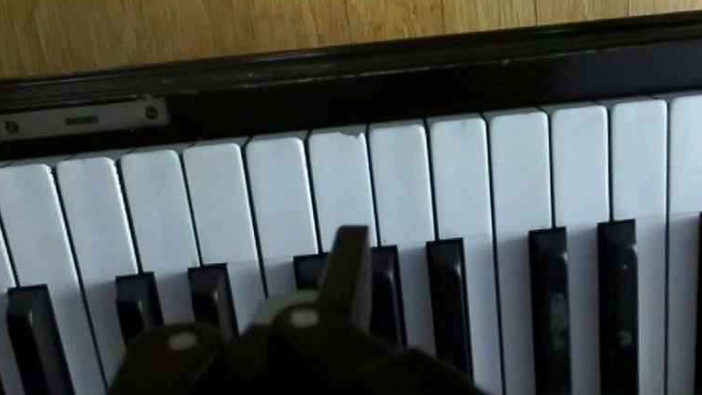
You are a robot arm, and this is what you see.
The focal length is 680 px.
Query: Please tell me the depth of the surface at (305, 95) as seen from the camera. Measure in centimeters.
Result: about 27.5 centimeters
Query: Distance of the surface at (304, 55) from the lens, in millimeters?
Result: about 301 millimeters
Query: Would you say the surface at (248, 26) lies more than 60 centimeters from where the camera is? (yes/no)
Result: yes
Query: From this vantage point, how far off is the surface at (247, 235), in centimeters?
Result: about 27.1 centimeters
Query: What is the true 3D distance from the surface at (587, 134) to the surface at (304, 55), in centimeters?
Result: about 12.7 centimeters
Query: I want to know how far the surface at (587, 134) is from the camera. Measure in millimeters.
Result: about 255 millimeters
